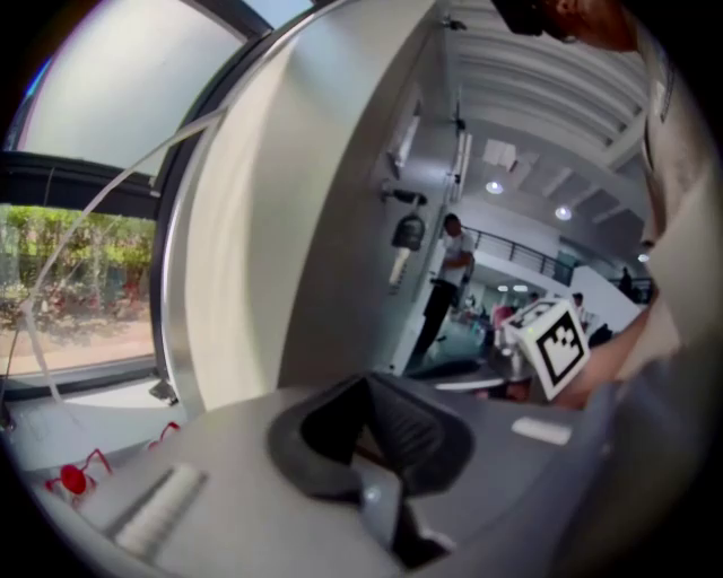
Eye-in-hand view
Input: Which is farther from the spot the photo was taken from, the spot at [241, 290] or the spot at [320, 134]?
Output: the spot at [241, 290]
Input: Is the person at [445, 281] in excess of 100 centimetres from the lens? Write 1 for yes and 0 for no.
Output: 1
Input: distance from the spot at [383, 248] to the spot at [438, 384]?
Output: approximately 14.9 centimetres
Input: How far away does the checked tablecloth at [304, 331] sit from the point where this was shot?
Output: no checked tablecloth visible
